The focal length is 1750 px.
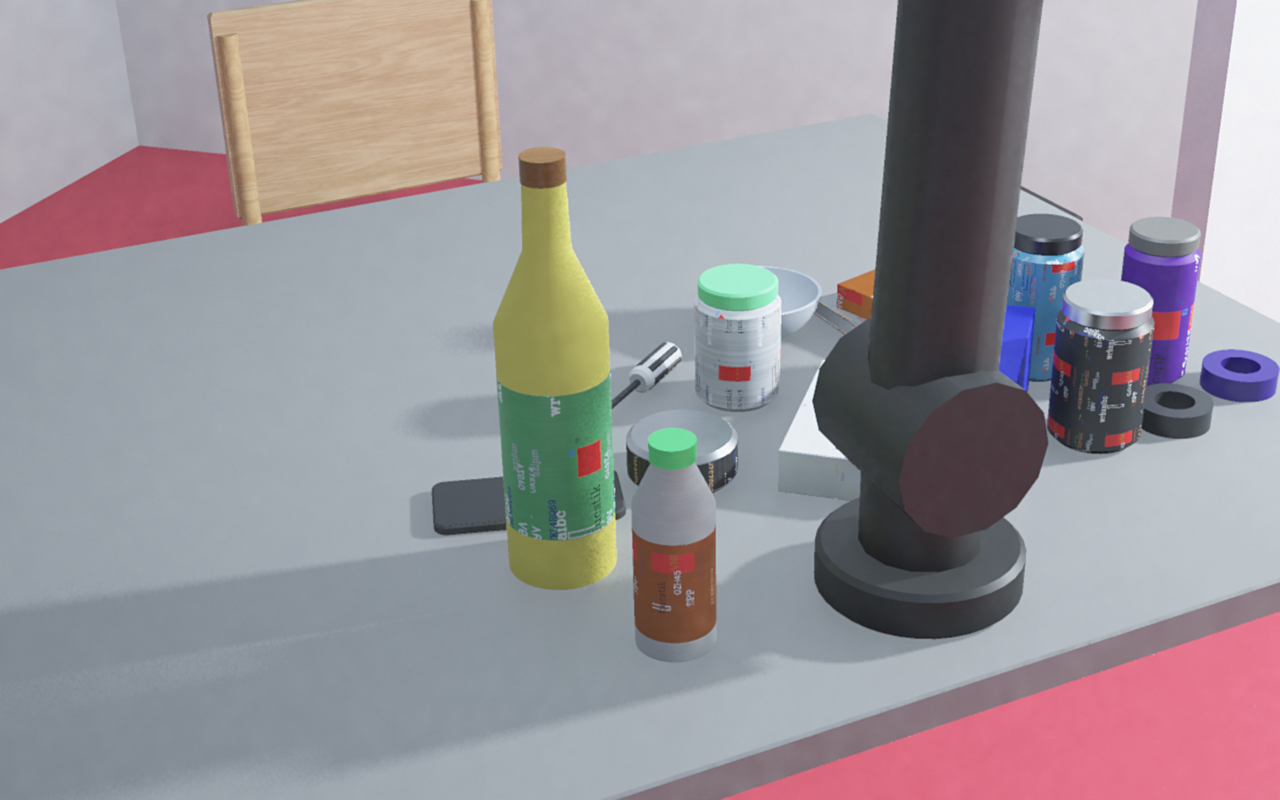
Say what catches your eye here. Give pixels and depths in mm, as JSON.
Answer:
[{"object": "jar", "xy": [1170, 284], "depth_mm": 1403}]

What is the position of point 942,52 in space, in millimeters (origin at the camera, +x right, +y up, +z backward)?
(173, 198, -997)

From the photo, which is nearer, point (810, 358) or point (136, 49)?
point (810, 358)

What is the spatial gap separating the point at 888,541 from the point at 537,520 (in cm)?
23.5

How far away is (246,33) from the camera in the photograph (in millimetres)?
2471

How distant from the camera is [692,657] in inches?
44.27

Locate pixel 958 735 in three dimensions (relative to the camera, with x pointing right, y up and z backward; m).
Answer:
(0.425, -0.448, -2.332)

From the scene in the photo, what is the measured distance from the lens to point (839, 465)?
1.287 meters

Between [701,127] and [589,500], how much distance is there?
9.656ft

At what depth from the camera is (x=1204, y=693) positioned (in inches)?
94.49

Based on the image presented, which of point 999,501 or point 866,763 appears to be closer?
point 999,501

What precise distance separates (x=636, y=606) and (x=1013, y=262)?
494 mm

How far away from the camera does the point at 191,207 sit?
416.3 cm

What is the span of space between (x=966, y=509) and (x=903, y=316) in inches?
5.24

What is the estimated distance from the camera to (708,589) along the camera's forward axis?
111.1 centimetres

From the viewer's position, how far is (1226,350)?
1.466 metres

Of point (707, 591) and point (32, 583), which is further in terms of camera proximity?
point (32, 583)

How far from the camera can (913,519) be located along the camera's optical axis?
43.09 inches
